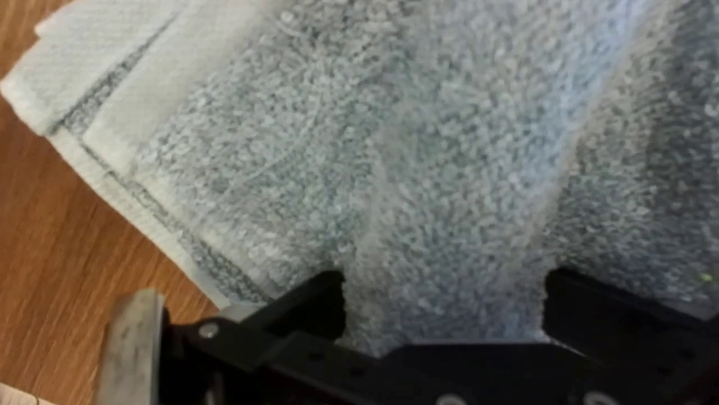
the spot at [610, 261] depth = 12.1 centimetres
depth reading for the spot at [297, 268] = 13.0 centimetres
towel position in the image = [314, 124]
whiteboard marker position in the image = can't see any whiteboard marker
